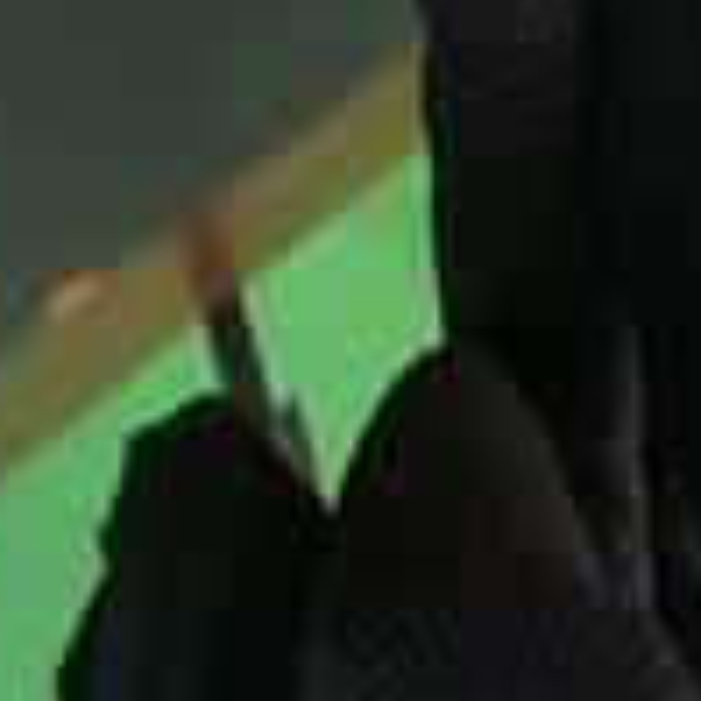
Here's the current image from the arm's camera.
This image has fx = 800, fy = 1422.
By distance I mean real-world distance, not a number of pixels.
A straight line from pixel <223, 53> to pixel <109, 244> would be 7.1 centimeters long.
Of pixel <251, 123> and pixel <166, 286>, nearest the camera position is pixel <251, 123>.
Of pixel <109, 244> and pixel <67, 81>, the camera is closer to pixel <67, 81>.
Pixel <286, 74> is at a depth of 27.7 centimeters.
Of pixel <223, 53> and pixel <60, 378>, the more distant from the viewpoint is pixel <60, 378>.
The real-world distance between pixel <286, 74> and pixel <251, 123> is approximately 1.8 centimeters.
